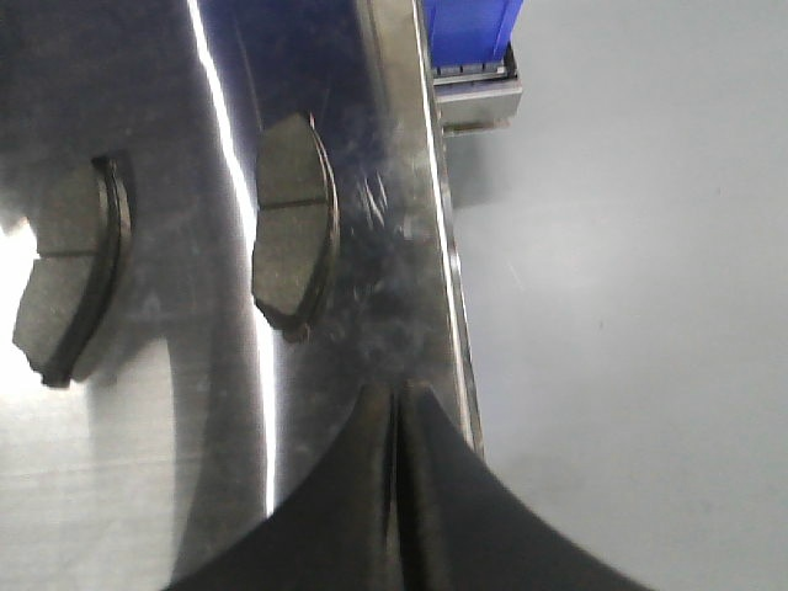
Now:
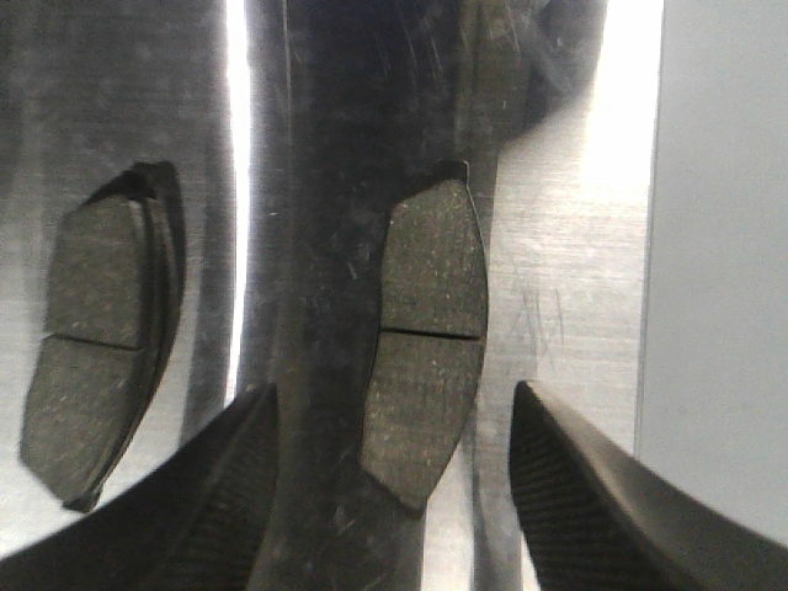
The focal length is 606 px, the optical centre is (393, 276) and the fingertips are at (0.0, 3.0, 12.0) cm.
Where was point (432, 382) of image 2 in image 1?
[295, 231]
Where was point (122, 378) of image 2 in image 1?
[86, 272]
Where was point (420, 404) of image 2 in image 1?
[287, 246]
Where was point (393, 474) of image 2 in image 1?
[273, 295]
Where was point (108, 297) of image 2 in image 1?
[79, 222]
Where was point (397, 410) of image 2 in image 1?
[272, 254]
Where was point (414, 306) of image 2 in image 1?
[278, 188]
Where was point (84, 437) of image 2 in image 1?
[58, 315]
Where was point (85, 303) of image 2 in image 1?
[63, 229]
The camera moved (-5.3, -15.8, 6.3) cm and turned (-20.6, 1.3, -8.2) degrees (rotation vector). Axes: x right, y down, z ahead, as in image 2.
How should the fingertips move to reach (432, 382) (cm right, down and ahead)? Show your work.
In image 1: (295, 231)
Lens distortion: small
Corrected for the turn = (295, 231) rotated by (20.6, -1.3, 8.2) degrees = (295, -21)
Disparity in y = -21 − 382 = -403 px
Pixels from centre = -21 − 276 = -297 px
Depth = (focal length × move down − pixels from centre × move ahead) ÷ disparity = (606 × (-15.8) − (-297) × 6.3) ÷ (-403) = (-9574.8 − (-1871.1)) ÷ (-403) = -7703.7 ÷ (-403) = 19.1 cm
Right of the camera = (x − centre x) × depth ÷ focal length = (432 − 393) × 19.1 ÷ 606 = 1.2 cm
Down from the camera = (y − centre y) × depth ÷ focal length = (382 − 276) × 19.1 ÷ 606 = 3.3 cm
From the fingertips = (right, down, depth) − fingertips = (1.2, 3.3, 19.1) − (0.0, 3.0, 12.0) = (1.2, 0.3, 7.1) cm
Between the fingers? no
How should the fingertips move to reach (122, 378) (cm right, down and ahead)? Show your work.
In image 1: (86, 272)
Lens distortion: small
Corrected for the turn = (86, 272) rotated by (20.6, -1.3, 8.2) degrees = (62, -8)
Disparity in y = -8 − 378 = -386 px
Pixels from centre = -8 − 276 = -284 px
Depth = (focal length × move down − pixels from centre × move ahead) ÷ disparity = (606 × (-15.8) − (-284) × 6.3) ÷ (-386) = (-9574.8 − (-1789.2)) ÷ (-386) = -7785.6 ÷ (-386) = 20.2 cm
Right of the camera = (x − centre x) × depth ÷ focal length = (122 − 393) × 20.2 ÷ 606 = -9.0 cm
Down from the camera = (y − centre y) × depth ÷ focal length = (378 − 276) × 20.2 ÷ 606 = 3.4 cm
From the fingertips = (right, down, depth) − fingertips = (-9.0, 3.4, 20.2) − (0.0, 3.0, 12.0) = (-9.0, 0.4, 8.2) cm
Between the fingers? no
